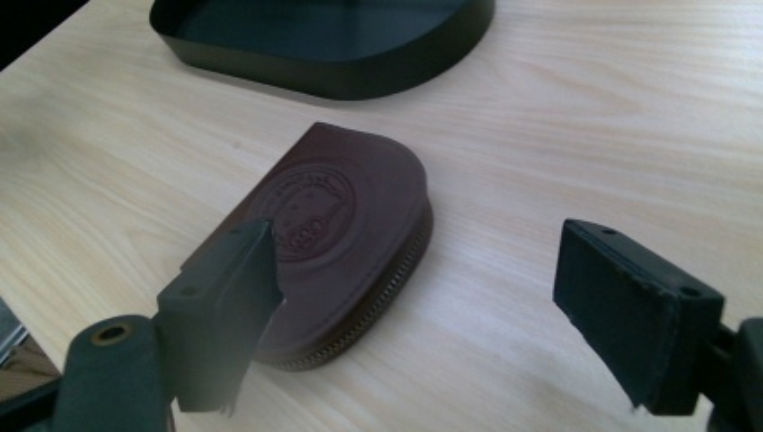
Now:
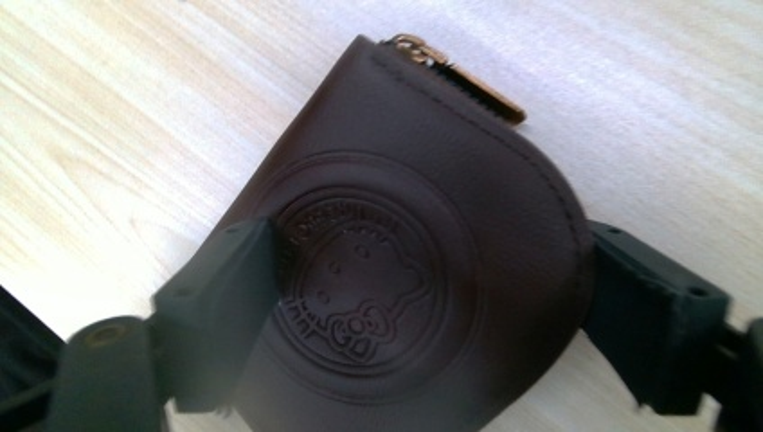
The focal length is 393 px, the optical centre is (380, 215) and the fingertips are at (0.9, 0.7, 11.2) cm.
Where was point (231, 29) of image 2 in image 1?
[261, 156]
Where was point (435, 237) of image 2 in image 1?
[348, 179]
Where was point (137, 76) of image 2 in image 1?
[200, 183]
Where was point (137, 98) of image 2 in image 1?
[195, 192]
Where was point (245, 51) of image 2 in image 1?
[266, 163]
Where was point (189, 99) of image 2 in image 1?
[226, 188]
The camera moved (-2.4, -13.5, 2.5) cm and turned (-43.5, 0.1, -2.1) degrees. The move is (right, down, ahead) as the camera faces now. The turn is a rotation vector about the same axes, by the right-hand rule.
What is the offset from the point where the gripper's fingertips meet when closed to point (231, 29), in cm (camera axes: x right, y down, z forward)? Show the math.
Match in image 1: (261, 156)
Lens distortion: small
Corrected for the turn = (261, 156) rotated by (43.5, -0.1, 2.1) degrees = (198, -298)
Disparity in y = -298 - 29 = -327 px
Pixels from centre = -298 - 215 = -513 px
Depth = (focal length * move down - pixels from centre * move ahead) / disparity = (393 * (-13.5) - (-513) * 2.5) / (-327) = (-5305.5 - (-1282.5)) / (-327) = -4023 / (-327) = 12.3 cm
Right of the camera = (x - centre x) * depth / focal length = (231 - 380) * 12.3 / 393 = -4.7 cm
Down from the camera = (y - centre y) * depth / focal length = (29 - 215) * 12.3 / 393 = -5.8 cm
From the fingertips = (right, down, depth) - fingertips = (-4.7, -5.8, 12.3) - (0.9, 0.7, 11.2) = (-5.6, -6.5, 1.1) cm
Between the fingers? no
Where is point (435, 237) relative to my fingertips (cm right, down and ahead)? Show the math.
Match in image 1: (348, 179)
Lens distortion: small
Corrected for the turn = (348, 179) rotated by (43.5, -0.1, 2.1) degrees = (340, -235)
Disparity in y = -235 - 237 = -472 px
Pixels from centre = -235 - 215 = -450 px
Depth = (focal length * move down - pixels from centre * move ahead) / disparity = (393 * (-13.5) - (-450) * 2.5) / (-472) = (-5305.5 - (-1125)) / (-472) = -4180.5 / (-472) = 8.9 cm
Right of the camera = (x - centre x) * depth / focal length = (435 - 380) * 8.9 / 393 = 1.2 cm
Down from the camera = (y - centre y) * depth / focal length = (237 - 215) * 8.9 / 393 = 0.5 cm
From the fingertips = (right, down, depth) - fingertips = (1.2, 0.5, 8.9) - (0.9, 0.7, 11.2) = (0.3, -0.2, -2.3) cm
Between the fingers? yes
